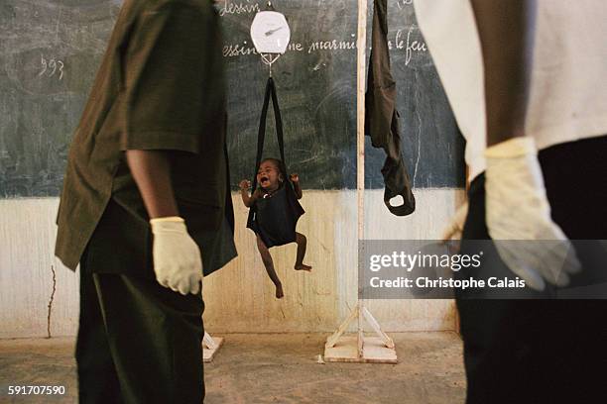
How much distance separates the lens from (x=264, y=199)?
2473 millimetres

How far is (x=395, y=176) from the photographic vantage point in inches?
91.6

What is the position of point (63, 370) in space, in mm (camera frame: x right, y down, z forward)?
(-1048, 740, 2387)

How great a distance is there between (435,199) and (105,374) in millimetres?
1933

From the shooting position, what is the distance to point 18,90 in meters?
2.64

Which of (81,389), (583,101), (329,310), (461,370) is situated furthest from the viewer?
(329,310)

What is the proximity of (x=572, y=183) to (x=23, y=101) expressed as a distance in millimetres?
2622

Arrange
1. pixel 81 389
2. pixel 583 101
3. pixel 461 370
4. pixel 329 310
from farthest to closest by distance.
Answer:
pixel 329 310 > pixel 461 370 > pixel 81 389 > pixel 583 101

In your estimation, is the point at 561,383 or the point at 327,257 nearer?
the point at 561,383

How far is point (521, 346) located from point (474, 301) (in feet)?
0.27

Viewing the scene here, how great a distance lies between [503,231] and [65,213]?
88 centimetres

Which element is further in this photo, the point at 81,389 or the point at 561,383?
the point at 81,389

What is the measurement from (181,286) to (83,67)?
2.00m

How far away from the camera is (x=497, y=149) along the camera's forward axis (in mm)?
676

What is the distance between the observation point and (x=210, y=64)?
1.02 metres

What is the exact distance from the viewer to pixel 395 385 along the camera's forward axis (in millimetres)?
2213

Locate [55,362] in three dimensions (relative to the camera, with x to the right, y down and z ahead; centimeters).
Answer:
(-112, 73, 247)

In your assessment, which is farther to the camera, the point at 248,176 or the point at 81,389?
the point at 248,176

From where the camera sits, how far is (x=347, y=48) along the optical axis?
2646mm

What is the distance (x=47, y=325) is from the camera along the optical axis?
2.75 m

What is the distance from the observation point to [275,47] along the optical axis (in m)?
2.48

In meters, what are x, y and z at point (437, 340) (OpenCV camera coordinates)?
(0.67, 0.68, 2.70)

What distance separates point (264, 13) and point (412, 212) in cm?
112
